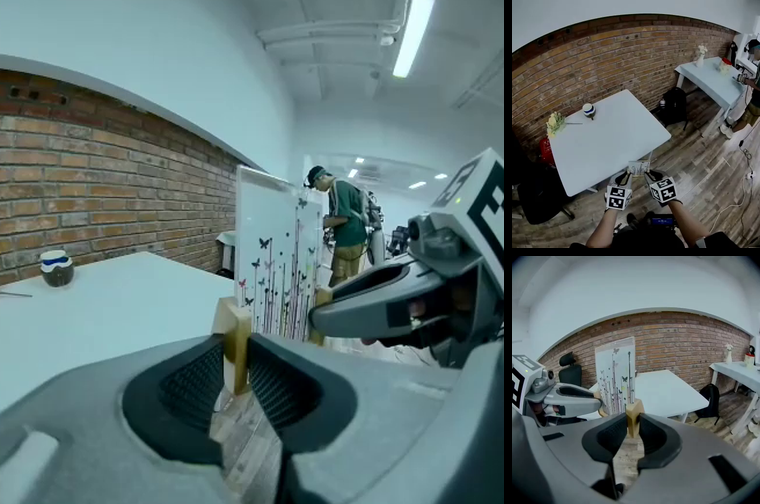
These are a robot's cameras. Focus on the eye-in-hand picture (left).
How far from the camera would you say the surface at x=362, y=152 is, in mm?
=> The surface at x=362, y=152 appears at a camera distance of 2406 mm.
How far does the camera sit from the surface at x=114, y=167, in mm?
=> In camera coordinates, the surface at x=114, y=167 has a depth of 594 mm.
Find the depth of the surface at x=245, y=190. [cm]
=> The surface at x=245, y=190 is at a depth of 10.9 cm.
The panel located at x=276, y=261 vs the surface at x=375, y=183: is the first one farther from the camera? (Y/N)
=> N
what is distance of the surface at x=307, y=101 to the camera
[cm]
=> The distance from the camera to the surface at x=307, y=101 is 248.7 cm.
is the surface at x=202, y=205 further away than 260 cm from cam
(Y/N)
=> N
